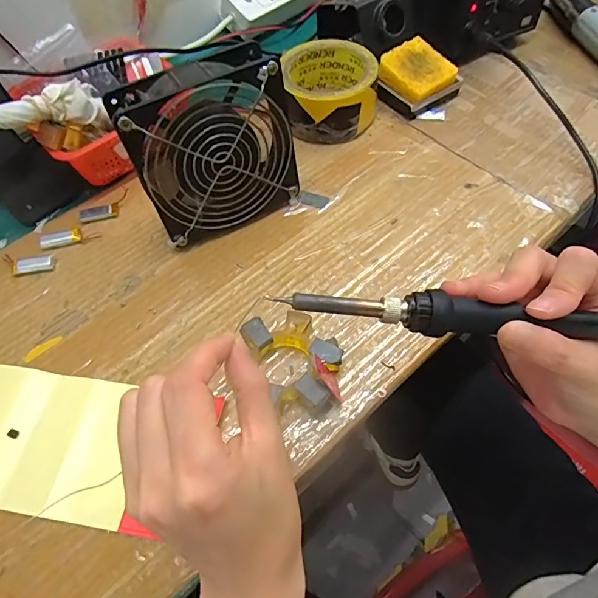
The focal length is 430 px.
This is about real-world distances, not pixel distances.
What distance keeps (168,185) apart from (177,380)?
7.68 inches

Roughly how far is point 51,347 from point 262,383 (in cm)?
21.3

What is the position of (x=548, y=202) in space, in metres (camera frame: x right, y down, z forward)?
(0.216, -0.084, 0.374)

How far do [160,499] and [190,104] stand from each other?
9.59 inches

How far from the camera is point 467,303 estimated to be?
0.203 metres

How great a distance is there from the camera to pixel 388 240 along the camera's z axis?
1.187 ft

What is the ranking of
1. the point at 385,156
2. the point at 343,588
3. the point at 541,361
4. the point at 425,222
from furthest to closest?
1. the point at 343,588
2. the point at 385,156
3. the point at 425,222
4. the point at 541,361

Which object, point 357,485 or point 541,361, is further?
point 357,485

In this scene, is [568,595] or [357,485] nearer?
[568,595]

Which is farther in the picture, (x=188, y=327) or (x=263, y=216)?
(x=263, y=216)

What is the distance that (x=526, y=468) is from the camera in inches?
18.90

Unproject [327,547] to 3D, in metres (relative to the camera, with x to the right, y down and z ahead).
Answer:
(0.063, 0.556, 0.968)

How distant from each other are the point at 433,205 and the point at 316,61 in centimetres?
20.2

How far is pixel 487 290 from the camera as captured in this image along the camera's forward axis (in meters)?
0.198

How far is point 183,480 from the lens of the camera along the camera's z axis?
0.510 ft

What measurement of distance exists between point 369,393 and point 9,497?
23.9 centimetres

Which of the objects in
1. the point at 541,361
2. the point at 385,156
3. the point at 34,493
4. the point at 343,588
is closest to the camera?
the point at 541,361

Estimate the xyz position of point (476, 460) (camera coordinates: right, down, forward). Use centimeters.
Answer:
(20.5, 18.8, 50.1)

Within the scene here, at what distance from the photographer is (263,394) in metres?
0.196

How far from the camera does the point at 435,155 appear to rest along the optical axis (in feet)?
1.343

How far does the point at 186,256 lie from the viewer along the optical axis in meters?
0.364

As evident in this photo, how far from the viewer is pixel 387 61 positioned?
43.0 cm

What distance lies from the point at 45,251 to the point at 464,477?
494 millimetres
